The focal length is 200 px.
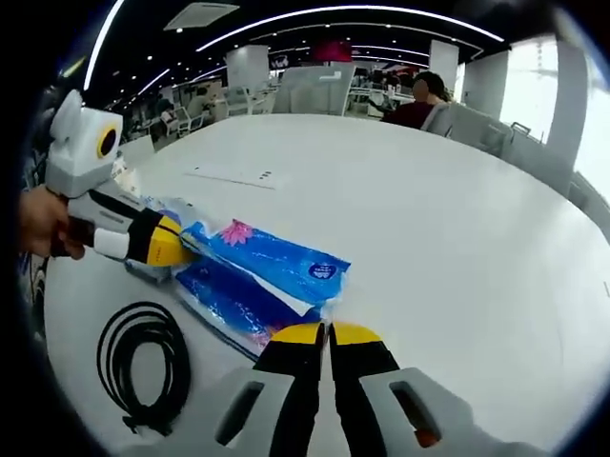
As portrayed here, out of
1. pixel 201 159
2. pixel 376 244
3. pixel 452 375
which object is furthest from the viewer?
pixel 201 159

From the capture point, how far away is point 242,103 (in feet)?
8.867

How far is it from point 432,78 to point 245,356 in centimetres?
165.2

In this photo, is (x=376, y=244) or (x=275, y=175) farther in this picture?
(x=275, y=175)

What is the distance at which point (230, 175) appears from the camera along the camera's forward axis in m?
0.349

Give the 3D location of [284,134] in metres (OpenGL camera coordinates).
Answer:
(-0.107, 0.289, -0.541)

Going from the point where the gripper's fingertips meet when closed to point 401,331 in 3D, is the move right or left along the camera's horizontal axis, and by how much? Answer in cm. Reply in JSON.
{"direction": "right", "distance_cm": 5.6}

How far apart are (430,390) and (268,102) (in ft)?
12.481

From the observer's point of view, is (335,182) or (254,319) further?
(335,182)

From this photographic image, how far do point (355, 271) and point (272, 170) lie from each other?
0.833ft

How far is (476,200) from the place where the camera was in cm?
29.9

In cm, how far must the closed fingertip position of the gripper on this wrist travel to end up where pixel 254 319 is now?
5.8

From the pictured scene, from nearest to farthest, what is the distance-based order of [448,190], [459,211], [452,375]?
[452,375], [459,211], [448,190]

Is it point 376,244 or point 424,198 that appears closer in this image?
point 376,244

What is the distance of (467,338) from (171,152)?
887 mm

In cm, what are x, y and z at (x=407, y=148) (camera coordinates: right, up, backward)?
(23.3, 22.8, -47.6)

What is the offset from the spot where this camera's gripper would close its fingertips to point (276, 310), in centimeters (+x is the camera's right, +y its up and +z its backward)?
(-4.0, 0.4, 0.4)

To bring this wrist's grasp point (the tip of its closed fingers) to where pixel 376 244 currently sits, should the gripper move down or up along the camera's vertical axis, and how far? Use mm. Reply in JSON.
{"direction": "up", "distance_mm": 43}

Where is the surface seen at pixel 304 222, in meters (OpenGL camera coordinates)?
(-0.020, 0.013, -0.247)

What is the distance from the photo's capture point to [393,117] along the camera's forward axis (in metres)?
1.174

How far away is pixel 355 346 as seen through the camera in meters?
0.080

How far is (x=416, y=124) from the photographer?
107.8 centimetres

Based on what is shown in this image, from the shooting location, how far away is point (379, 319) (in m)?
0.155

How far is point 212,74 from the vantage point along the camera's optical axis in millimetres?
3328

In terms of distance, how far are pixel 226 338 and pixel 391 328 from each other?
0.137 m

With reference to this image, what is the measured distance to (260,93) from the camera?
115.17 inches

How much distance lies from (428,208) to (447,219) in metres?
0.034
